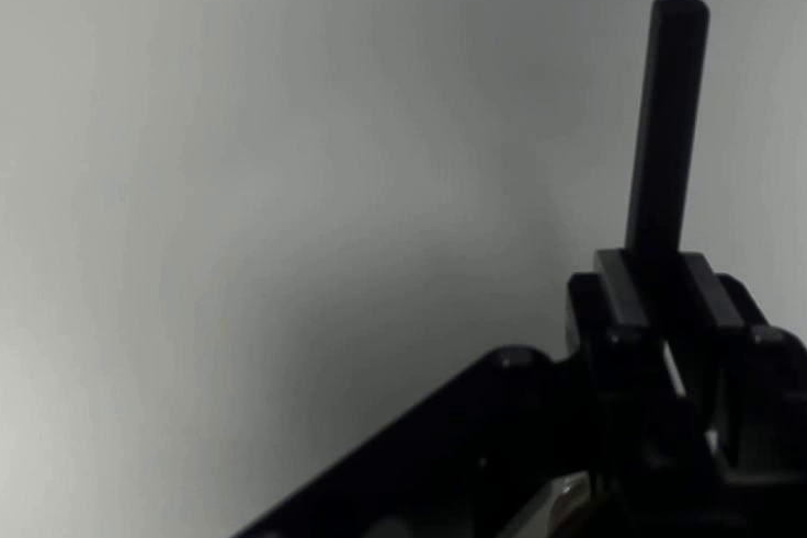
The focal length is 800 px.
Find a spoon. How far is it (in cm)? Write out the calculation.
Pixel: (669, 123)
Endpoints: (638, 127), (694, 134)
Span in pixels = sqrt((694 - 638)^2 + (134 - 127)^2) = 56 px
True span ≈ 1.1 cm
Distance = focal length * true span / span in pixels = 800 * 1.1 / 56 = 15.7 cm
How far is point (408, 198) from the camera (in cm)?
33.4
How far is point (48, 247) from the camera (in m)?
0.37
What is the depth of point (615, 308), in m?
0.14
